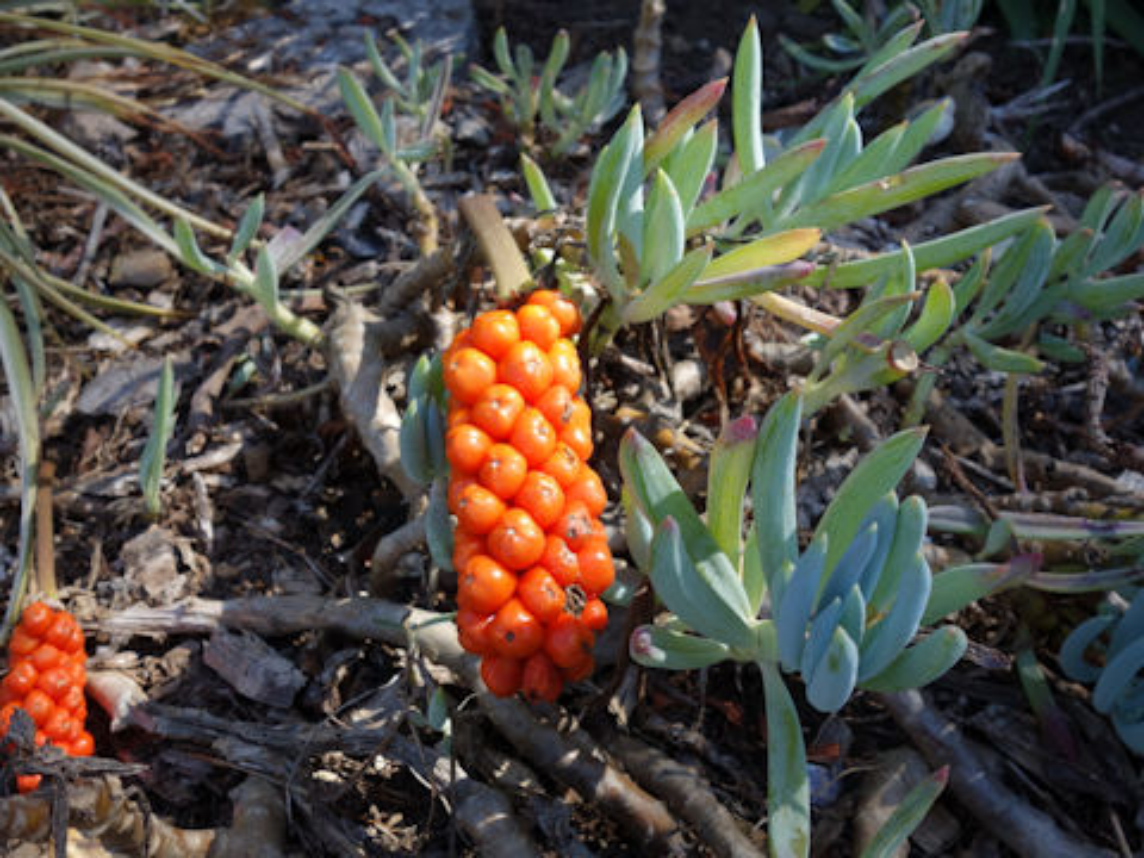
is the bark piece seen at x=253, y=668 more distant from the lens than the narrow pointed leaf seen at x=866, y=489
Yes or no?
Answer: yes
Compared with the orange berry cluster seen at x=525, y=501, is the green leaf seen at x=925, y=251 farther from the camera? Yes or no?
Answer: yes
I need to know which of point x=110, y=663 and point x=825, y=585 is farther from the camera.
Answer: point x=110, y=663
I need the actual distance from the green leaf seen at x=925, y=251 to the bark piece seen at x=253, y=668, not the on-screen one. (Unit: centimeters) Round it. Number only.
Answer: 24
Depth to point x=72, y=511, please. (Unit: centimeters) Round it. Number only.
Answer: 54
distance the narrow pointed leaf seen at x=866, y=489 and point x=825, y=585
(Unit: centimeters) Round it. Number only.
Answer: 3
